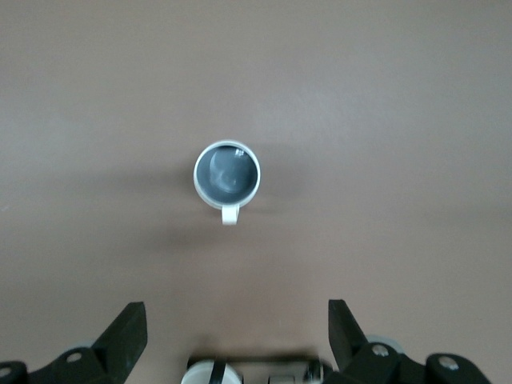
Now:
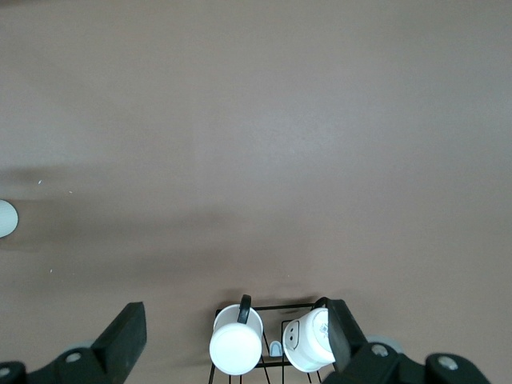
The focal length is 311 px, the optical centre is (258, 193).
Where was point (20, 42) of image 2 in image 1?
out of view
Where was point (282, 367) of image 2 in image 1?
out of view
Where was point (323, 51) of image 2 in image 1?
[342, 31]
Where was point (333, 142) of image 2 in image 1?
[348, 157]
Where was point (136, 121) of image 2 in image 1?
[89, 119]
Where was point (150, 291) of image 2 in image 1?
hidden
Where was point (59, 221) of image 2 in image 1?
out of view
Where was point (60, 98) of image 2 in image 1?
out of view
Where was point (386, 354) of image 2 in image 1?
on the gripper
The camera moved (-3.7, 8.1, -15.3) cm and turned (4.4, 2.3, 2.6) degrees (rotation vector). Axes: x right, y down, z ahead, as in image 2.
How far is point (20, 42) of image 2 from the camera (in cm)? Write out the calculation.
In image 1: out of view, so can't triangulate
Estimated depth: about 60.2 cm
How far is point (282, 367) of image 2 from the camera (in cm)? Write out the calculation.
In image 1: out of view, so can't triangulate
Estimated depth: about 62.9 cm
